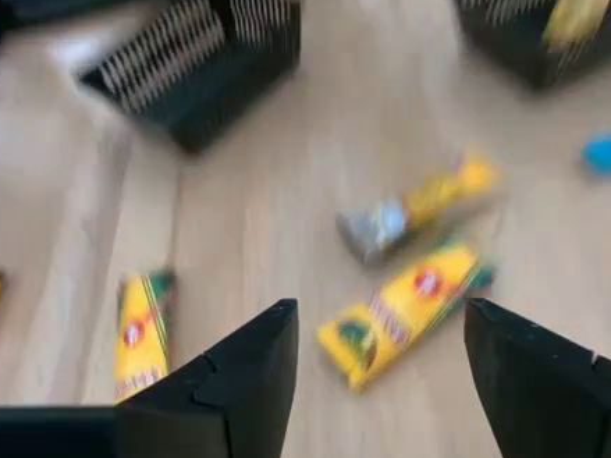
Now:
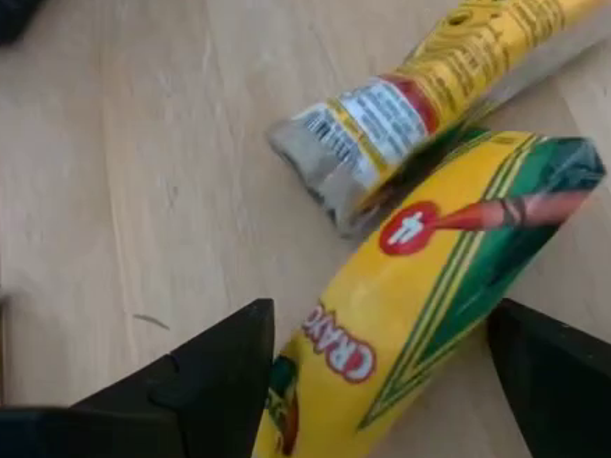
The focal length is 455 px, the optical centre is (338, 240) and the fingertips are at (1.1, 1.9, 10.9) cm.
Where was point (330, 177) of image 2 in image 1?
[364, 240]
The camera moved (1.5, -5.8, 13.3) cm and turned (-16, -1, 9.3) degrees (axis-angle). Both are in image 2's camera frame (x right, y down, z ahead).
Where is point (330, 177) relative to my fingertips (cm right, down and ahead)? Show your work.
Match in image 1: (364, 240)
Lens distortion: small
Without the rotation = (364, 240) rotated by (16, 1, -9.3) degrees = (362, 105)
Disparity in y = 105 − 177 = -72 px
Pixels from centre = 105 − 240 = -135 px
Depth = (focal length × move down − pixels from centre × move ahead) ÷ disparity = (455 × (-5.8) − (-135) × 13.3) ÷ (-72) = (-2639 − (-1795.5)) ÷ (-72) = -843.5 ÷ (-72) = 11.7 cm
Right of the camera = (x − centre x) × depth ÷ focal length = (330 − 338) × 11.7 ÷ 455 = -0.2 cm
Down from the camera = (y − centre y) × depth ÷ focal length = (177 − 240) × 11.7 ÷ 455 = -1.6 cm
From the fingertips = (right, down, depth) − fingertips = (-0.2, -1.6, 11.7) − (1.1, 1.9, 10.9) = (-1.3, -3.5, 0.8) cm
If I closed now, would that point be between the fingertips? no
